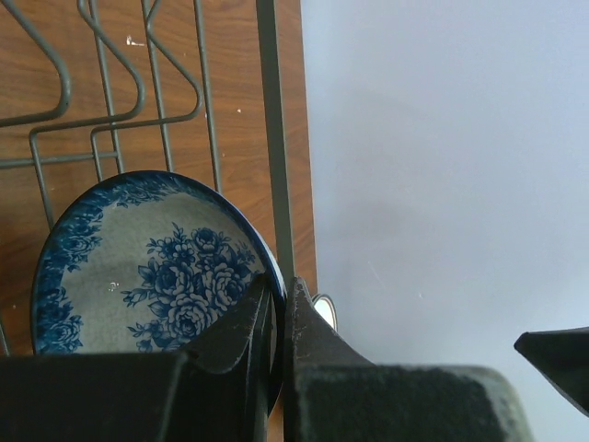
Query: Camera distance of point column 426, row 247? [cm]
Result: approx. 60.9 cm
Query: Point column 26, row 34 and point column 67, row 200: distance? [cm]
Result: approx. 8.3 cm
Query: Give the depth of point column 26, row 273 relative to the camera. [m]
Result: approx. 0.176 m
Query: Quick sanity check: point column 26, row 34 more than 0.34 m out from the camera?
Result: no
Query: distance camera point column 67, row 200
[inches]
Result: approx. 7.7 in
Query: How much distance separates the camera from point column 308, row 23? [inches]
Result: approx. 23.3 in
